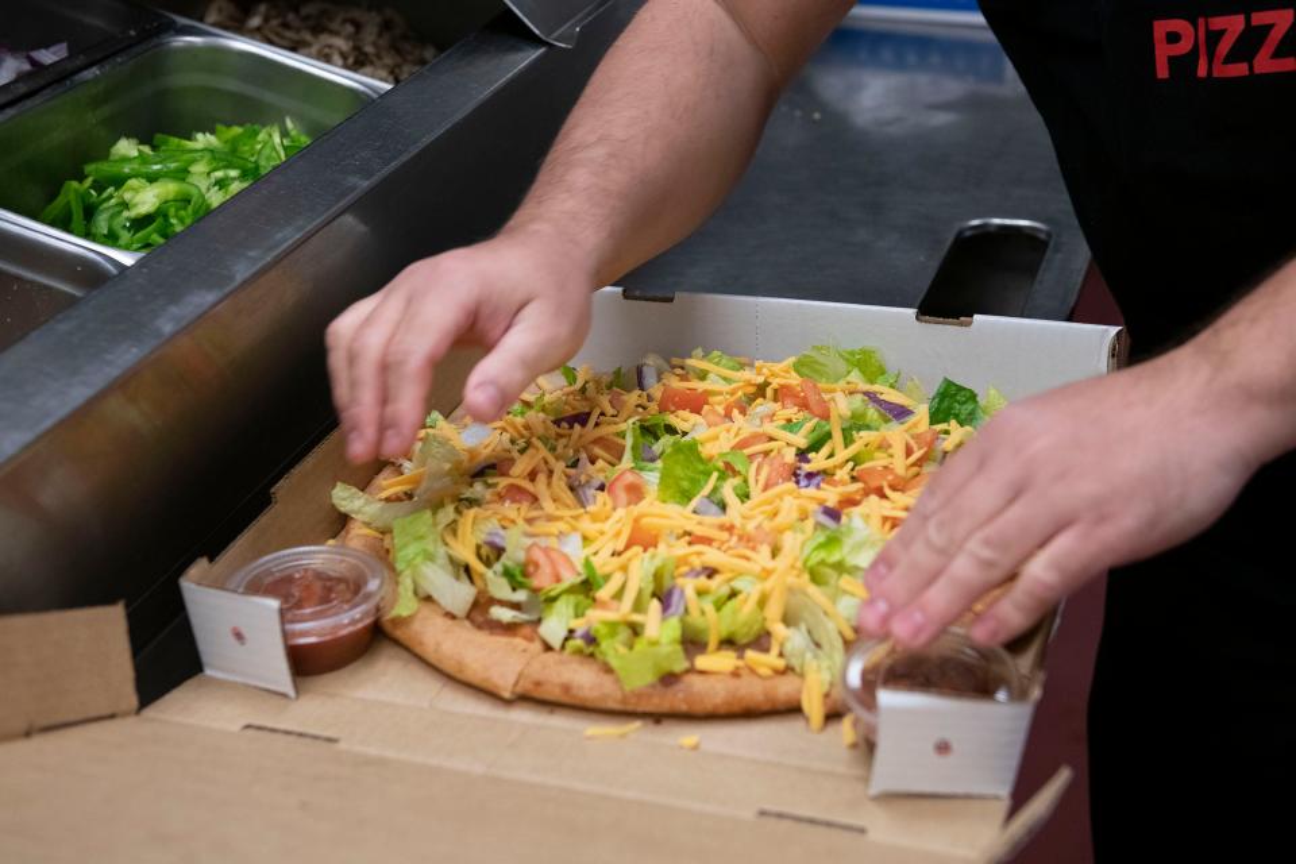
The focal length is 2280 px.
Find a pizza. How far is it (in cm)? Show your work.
Pixel: (656, 529)
Edges: (392, 583), (1002, 400)
Span in pixels = √((1002 − 392)² + (583 − 400)²) = 637 px
Physical span ≈ 31.3 cm
Distance = focal length × physical span ÷ span in pixels = 2280 × 31.3 ÷ 637 = 112.0 cm
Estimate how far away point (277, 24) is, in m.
1.697
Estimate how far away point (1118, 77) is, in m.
1.183
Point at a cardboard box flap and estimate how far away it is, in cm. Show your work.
Pixel: (853, 326)
Edges: (598, 321), (1117, 354)
Span in pixels = √((1117 − 598)² + (354 − 321)²) = 520 px
Physical span ≈ 29.3 cm
Distance = focal length × physical span ÷ span in pixels = 2280 × 29.3 ÷ 520 = 128.5 cm
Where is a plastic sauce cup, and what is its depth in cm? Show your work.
Pixel: (928, 672)
Edges: (843, 678), (1015, 667)
Span in pixels = √((1015 − 843)² + (678 − 667)²) = 172 px
Physical span ≈ 7.7 cm
Distance = focal length × physical span ÷ span in pixels = 2280 × 7.7 ÷ 172 = 102.1 cm
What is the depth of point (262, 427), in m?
1.197
